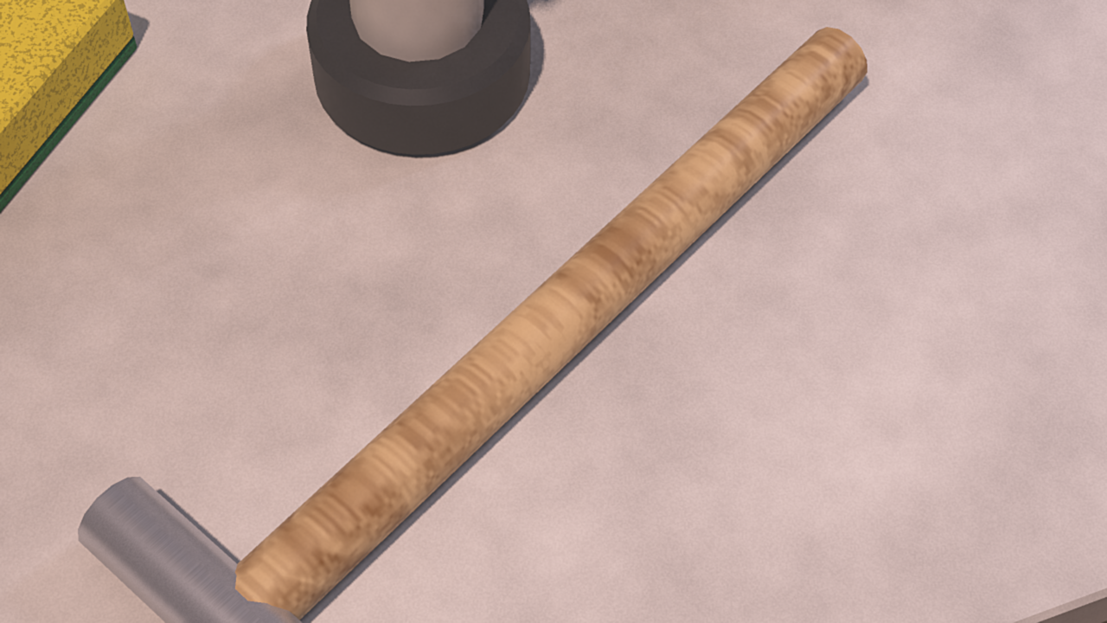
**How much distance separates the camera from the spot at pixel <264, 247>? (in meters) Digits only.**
0.58

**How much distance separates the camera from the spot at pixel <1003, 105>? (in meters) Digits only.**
0.63

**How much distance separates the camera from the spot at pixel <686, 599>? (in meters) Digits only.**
0.51

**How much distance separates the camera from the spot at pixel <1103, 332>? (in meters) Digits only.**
0.57

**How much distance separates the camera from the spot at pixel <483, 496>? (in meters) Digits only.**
0.53

